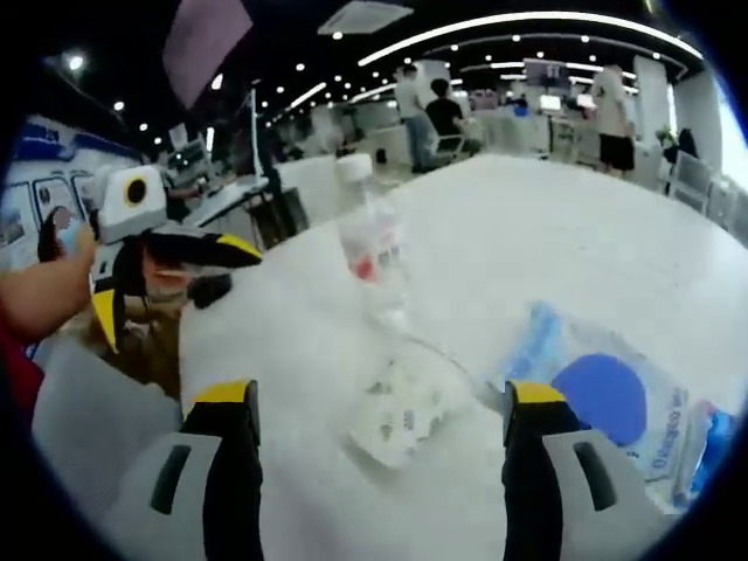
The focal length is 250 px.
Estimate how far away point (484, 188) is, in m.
0.554
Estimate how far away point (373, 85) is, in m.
4.102
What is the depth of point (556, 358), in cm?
16.6
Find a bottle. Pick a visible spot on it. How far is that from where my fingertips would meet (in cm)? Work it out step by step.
Where the fingertips would meet: at (399, 376), depth ~ 12.8 cm
Bottle: at (369, 227), depth ~ 20.9 cm
Forward = object depth - fingertip depth = 20.9 - 12.8 = 8.1 cm
Right of the fingertips ~ -1.9 cm
Down from the fingertips ~ -9.7 cm
Straight-line distance = sqrt(forward**2 + right**2 + down**2) = sqrt(8.1**2 + (-1.9)**2 + (-9.7)**2) = 12.8 cm
